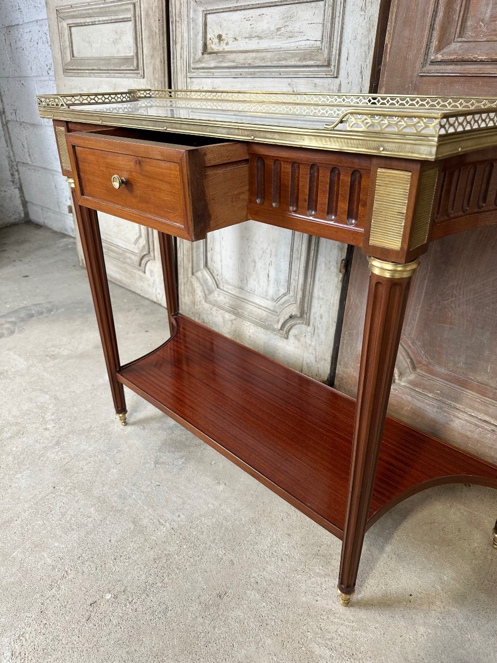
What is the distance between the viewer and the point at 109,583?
1.01 metres

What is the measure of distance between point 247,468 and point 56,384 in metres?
0.91

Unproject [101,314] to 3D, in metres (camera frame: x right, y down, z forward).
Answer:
(-0.41, -0.05, 1.30)

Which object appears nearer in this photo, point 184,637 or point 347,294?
point 184,637

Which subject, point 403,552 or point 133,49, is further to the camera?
point 133,49

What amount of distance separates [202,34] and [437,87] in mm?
813

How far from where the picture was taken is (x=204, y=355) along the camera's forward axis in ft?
4.94

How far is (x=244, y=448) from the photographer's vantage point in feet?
3.69

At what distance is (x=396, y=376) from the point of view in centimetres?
131

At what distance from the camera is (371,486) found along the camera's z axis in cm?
84

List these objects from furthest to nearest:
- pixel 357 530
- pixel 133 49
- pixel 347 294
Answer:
pixel 133 49, pixel 347 294, pixel 357 530

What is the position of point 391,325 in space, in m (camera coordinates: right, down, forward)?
(0.21, -0.01, 0.68)

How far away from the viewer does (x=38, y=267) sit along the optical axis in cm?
265

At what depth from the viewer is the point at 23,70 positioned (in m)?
2.86

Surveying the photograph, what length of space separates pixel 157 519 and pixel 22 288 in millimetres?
1694

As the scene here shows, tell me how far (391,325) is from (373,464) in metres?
0.28

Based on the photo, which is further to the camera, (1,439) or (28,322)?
(28,322)

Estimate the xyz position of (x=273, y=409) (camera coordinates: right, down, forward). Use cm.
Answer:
(7, 21, 127)

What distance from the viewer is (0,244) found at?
2980 mm

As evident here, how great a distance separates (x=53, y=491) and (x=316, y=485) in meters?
0.70

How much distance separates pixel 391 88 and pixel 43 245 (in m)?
2.53

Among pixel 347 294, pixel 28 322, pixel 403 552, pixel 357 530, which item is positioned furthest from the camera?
pixel 28 322

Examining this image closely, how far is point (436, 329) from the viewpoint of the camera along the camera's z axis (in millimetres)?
1182
